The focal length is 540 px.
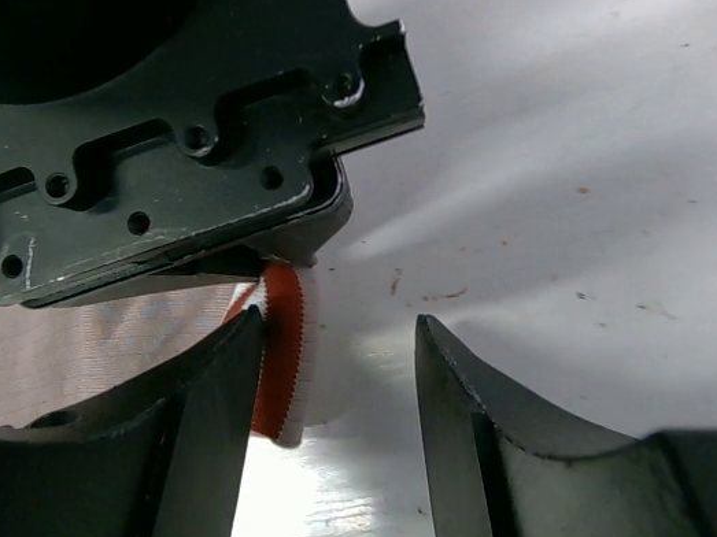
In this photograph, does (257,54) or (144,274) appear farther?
(144,274)

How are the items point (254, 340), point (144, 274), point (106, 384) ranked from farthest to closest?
point (106, 384), point (254, 340), point (144, 274)

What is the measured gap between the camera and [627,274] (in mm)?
154

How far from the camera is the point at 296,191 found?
74 mm

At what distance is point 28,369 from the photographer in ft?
0.652

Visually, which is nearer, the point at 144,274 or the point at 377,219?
the point at 144,274

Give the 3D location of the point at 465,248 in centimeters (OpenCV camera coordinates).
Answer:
(3.3, -0.6, 16.6)

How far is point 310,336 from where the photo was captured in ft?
0.572

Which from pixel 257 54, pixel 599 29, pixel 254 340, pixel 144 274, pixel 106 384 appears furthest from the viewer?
pixel 106 384

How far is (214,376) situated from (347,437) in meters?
0.076

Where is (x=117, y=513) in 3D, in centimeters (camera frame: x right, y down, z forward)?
(-2.9, 2.9, 6.4)

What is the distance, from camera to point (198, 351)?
0.111 metres

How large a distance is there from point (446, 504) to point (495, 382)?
0.024m

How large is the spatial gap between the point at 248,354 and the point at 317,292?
0.046 meters

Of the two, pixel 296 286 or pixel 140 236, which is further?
pixel 296 286

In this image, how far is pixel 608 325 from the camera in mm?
154

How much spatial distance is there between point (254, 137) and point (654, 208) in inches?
5.05

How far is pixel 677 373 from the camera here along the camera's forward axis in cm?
14.8

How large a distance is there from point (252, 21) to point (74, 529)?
0.211ft

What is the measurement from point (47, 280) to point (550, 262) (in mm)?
131

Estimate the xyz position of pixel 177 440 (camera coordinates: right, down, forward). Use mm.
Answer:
(-28, 27, 83)

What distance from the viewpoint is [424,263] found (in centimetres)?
16.8

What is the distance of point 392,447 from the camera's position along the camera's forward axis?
0.164 m
